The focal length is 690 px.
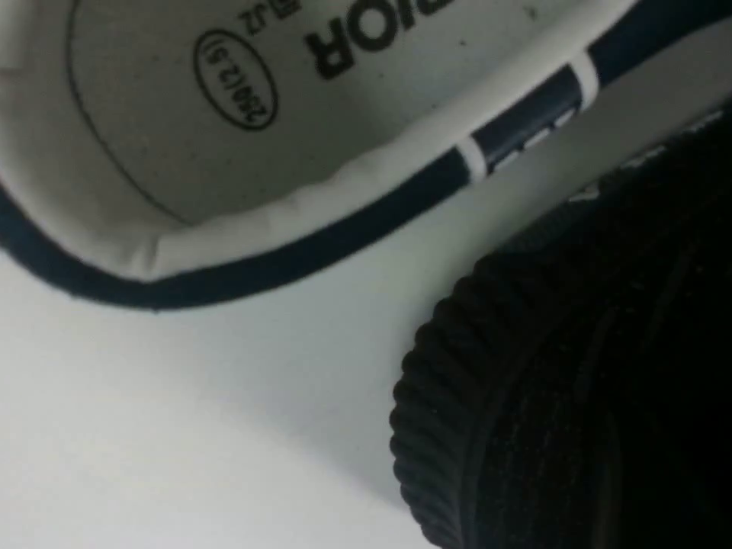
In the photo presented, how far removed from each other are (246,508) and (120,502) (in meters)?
0.029

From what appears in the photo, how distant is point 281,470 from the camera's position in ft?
0.551

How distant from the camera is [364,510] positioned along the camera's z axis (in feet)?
0.574

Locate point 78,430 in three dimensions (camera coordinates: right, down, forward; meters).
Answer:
(-0.064, 0.035, 0.157)

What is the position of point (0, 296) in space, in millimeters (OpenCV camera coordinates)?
(-75, 5, 145)

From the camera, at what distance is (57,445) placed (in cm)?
15.7

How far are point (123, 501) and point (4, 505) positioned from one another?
2.6cm

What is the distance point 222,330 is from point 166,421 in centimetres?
2.6

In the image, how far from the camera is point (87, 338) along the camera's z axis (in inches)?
5.92

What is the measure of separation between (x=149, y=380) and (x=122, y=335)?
12 millimetres

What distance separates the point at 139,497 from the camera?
0.540 feet

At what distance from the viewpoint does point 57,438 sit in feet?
0.515

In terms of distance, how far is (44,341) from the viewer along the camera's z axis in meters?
0.149

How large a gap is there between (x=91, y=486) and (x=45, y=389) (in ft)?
0.087

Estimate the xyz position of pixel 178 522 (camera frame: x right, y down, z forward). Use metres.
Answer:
(-0.045, 0.060, 0.168)

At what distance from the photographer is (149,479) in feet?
0.537

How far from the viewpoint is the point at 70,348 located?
150 mm

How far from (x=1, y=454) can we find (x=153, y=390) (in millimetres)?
36
